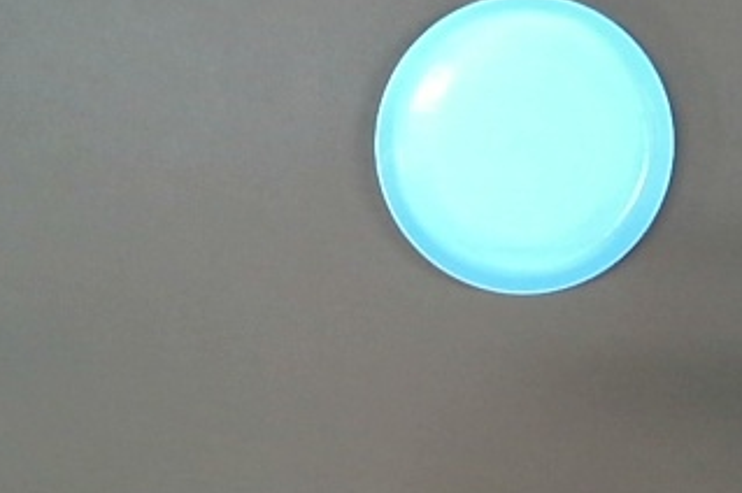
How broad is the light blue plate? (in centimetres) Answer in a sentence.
My estimate is 18.7 centimeters.
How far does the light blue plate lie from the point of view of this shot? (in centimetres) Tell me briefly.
57.4 centimeters or so.
